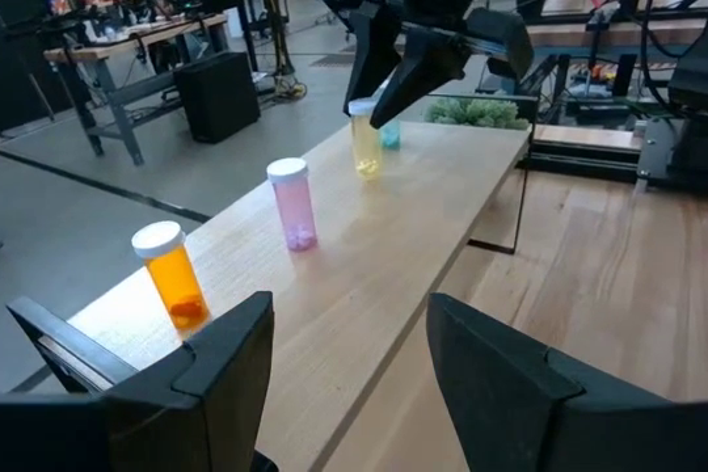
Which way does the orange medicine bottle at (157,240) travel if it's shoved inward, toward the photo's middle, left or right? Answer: right
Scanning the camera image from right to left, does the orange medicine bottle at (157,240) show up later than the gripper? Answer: yes
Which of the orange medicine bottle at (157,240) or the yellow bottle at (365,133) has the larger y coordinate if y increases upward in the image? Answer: the yellow bottle
